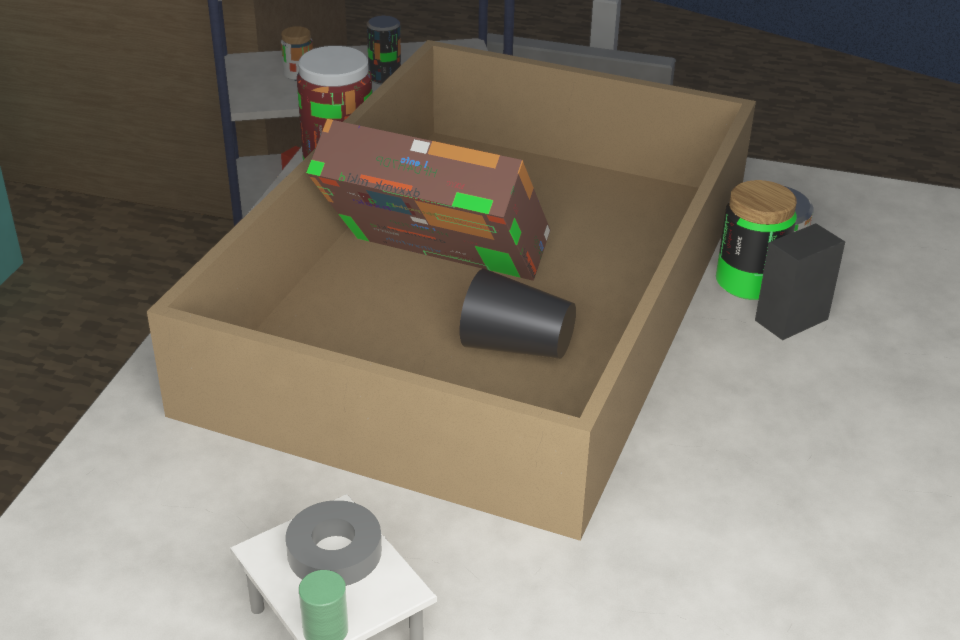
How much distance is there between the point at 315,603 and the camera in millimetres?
865

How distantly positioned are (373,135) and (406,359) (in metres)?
0.221

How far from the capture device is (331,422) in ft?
3.601

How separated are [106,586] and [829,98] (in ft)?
10.067

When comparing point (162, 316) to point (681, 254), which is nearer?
point (162, 316)

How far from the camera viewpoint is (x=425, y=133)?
1586 mm

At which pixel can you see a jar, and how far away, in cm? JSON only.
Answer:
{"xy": [752, 234], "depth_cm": 128.7}

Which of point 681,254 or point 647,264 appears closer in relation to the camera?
point 681,254

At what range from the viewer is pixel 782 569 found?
3.417 feet

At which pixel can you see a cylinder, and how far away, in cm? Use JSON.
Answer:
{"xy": [323, 606], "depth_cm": 86.5}

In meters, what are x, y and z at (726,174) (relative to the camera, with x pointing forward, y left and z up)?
(1.358, -0.260, 0.153)

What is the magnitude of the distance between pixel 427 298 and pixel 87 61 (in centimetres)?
191.8

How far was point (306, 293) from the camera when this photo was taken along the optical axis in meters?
1.332

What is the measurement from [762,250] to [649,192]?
0.239m

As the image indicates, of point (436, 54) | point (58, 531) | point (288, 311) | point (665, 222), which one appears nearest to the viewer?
point (58, 531)

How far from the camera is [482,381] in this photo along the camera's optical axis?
1222 millimetres

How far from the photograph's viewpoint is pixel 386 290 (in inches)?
52.70

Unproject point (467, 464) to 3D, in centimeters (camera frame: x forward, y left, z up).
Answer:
(106.3, 1.0, -11.9)

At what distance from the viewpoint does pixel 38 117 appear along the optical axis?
3.089 meters
